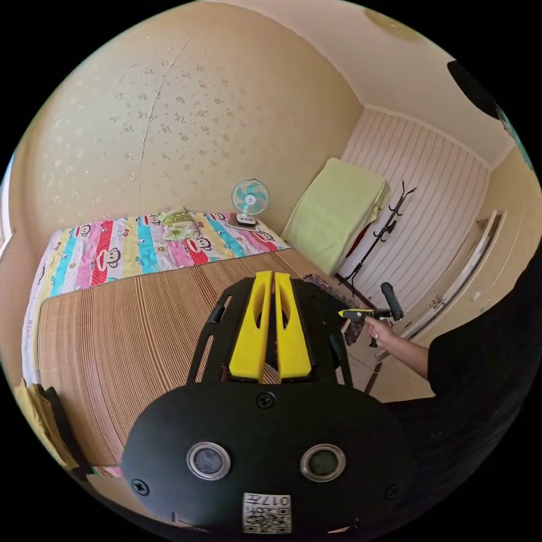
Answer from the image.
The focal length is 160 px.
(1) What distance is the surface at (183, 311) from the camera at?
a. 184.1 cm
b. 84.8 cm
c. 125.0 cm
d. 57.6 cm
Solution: d
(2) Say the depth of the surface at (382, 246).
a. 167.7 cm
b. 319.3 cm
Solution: a
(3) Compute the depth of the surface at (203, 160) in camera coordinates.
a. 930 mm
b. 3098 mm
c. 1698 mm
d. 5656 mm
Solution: a
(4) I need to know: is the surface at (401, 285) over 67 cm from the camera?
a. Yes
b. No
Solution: a
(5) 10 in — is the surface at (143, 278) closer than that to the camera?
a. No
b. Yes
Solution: a
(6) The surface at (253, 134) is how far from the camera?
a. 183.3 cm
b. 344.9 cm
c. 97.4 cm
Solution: c
